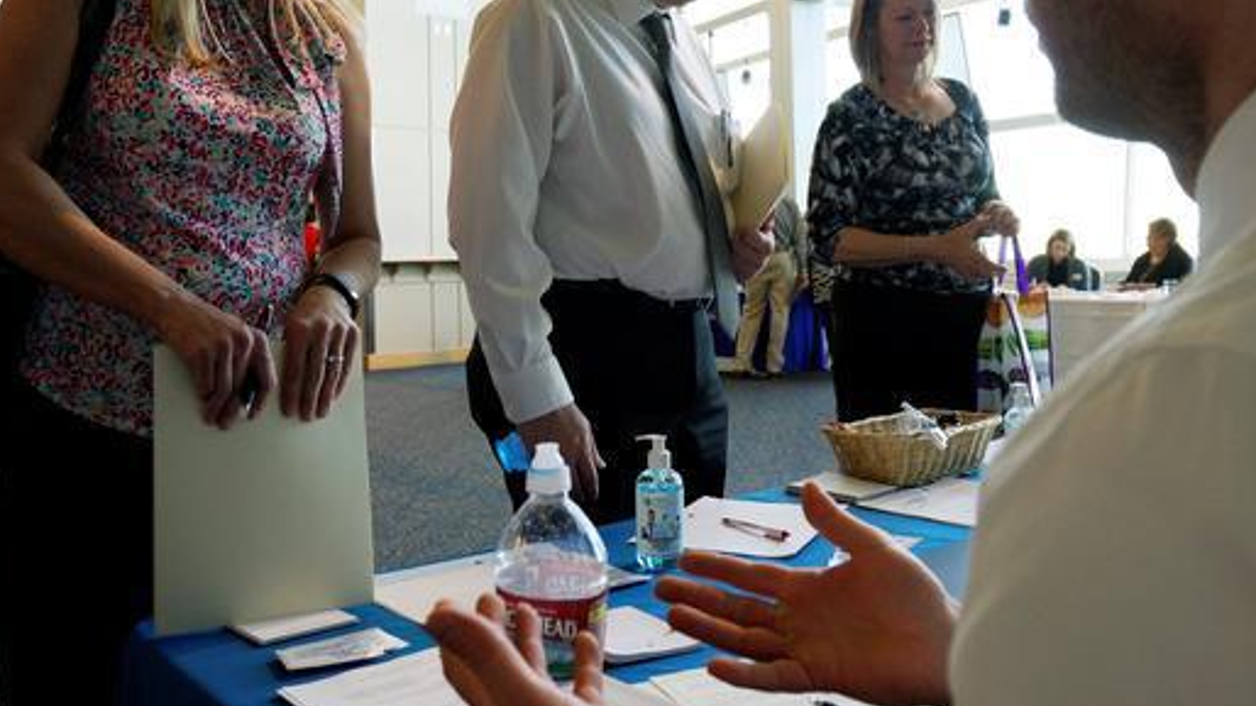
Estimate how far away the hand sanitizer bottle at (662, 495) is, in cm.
132.2
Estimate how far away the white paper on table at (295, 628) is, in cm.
109.9
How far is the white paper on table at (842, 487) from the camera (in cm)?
171.0
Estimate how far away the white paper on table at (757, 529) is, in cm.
148.3
